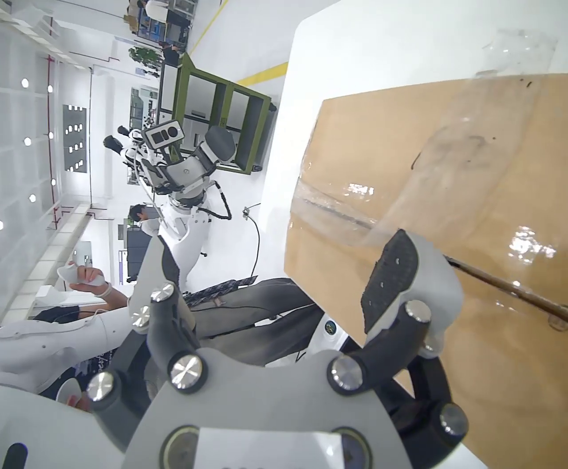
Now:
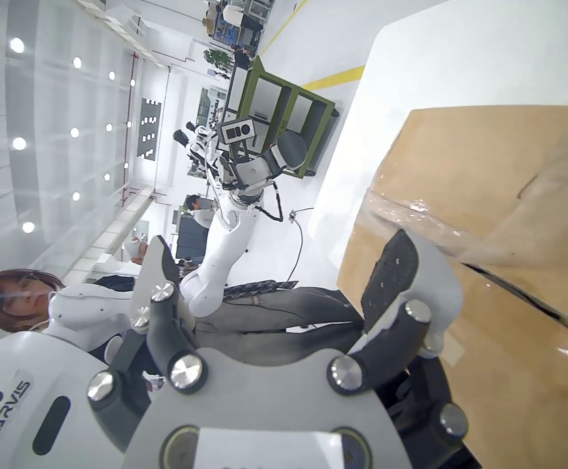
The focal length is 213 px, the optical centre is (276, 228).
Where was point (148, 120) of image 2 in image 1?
[73, 128]
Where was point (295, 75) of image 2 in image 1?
[230, 71]
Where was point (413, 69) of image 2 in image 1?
[332, 61]
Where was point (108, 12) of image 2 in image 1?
[15, 15]
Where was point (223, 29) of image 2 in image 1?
[148, 25]
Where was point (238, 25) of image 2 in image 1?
[163, 21]
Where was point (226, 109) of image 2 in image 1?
[159, 110]
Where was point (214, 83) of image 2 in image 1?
[145, 83]
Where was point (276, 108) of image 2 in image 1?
[213, 106]
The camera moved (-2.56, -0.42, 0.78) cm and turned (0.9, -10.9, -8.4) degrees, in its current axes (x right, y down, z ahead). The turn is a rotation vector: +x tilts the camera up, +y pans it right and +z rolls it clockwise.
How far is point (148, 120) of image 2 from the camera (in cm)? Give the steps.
Same point in image 1: (73, 128)
Lens distortion: too large to triangulate
Depth by eye ≈ 564.8 cm
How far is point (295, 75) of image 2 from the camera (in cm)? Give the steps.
Same point in image 1: (230, 71)
Lens distortion: too large to triangulate
Depth by eye ≈ 259.3 cm
